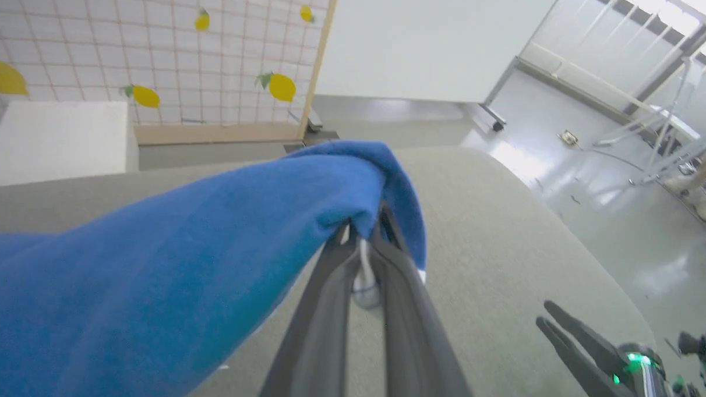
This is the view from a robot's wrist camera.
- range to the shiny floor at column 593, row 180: 66.9 in
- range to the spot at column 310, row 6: 25.8 in
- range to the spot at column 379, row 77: 45.3 in
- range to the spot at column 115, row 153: 21.7 in
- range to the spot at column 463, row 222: 16.7 in
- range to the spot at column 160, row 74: 24.9 in
